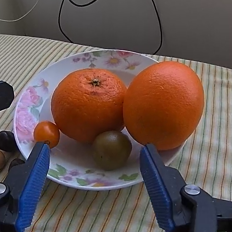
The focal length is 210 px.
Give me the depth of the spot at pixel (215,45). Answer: Approximately 429 millimetres.
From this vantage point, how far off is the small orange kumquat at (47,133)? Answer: Approximately 174 millimetres.
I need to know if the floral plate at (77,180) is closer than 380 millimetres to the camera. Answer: Yep.
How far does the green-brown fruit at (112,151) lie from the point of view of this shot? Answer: Approximately 164 millimetres.
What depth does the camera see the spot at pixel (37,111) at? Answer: Approximately 215 millimetres.
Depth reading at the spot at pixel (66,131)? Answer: Approximately 181 millimetres.
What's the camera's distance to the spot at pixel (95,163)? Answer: Approximately 182 millimetres.
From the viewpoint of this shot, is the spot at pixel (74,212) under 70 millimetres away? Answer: Nope.
